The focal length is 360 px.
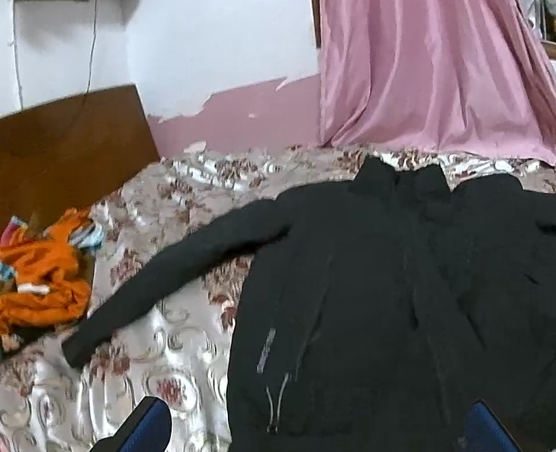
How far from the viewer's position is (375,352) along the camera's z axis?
1.165ft

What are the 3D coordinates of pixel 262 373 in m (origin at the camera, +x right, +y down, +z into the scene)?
(-0.019, 0.158, 0.366)

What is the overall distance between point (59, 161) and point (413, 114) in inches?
53.77

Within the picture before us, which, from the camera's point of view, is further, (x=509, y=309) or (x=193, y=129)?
(x=193, y=129)

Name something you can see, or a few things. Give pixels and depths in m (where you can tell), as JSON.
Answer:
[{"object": "wooden headboard", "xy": [7, 168]}, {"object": "floral bedspread", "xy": [105, 387], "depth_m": 0.393}, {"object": "pink curtain", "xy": [428, 24], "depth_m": 1.195}, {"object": "orange garment", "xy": [36, 277], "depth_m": 0.636}, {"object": "black zip jacket", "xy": [370, 313], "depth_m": 0.423}]

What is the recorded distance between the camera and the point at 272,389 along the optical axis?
1.140ft

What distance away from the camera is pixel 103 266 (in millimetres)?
845

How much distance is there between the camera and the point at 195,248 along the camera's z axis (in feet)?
1.97

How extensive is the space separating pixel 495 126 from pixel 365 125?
21.23 inches

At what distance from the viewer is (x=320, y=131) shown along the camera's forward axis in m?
1.43

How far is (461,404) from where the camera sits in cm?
28.4

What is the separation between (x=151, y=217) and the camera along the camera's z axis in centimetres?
111.5

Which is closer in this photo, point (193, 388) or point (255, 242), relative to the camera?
point (193, 388)

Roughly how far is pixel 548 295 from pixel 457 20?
1267 mm

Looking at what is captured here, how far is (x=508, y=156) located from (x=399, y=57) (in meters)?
0.56

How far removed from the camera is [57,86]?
1158 mm

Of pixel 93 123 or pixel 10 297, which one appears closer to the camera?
pixel 10 297

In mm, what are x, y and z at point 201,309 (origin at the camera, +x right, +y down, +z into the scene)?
(-111, 116, 496)
